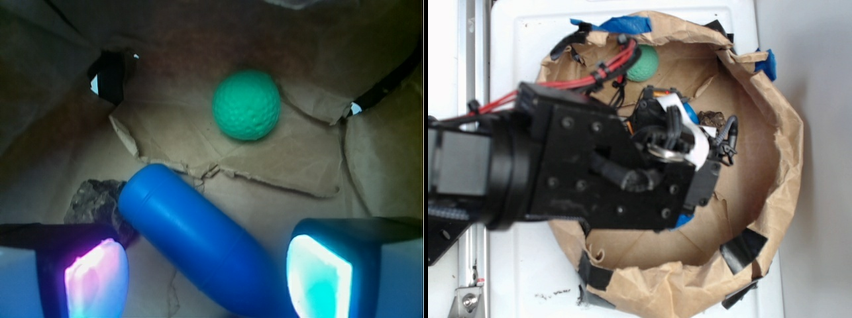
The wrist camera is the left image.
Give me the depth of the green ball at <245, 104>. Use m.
Around 0.114m.

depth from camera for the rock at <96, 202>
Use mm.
Around 105mm.

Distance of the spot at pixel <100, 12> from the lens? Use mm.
Around 82mm.

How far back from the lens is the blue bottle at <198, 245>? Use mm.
Around 91mm.

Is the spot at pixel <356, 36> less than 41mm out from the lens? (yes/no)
No.

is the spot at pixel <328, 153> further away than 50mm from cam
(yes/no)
Yes.

